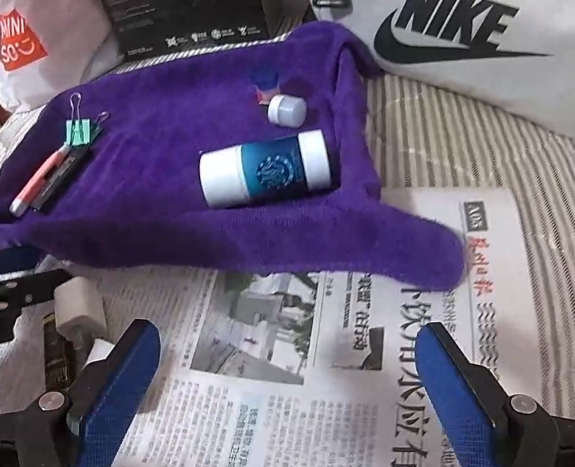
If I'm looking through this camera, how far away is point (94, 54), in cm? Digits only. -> 41.9
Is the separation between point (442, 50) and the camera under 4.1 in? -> no
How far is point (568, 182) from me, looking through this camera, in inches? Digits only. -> 8.1
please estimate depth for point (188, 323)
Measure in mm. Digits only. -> 200
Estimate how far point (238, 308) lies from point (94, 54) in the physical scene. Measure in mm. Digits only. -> 430
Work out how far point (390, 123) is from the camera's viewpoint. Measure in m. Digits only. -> 0.271
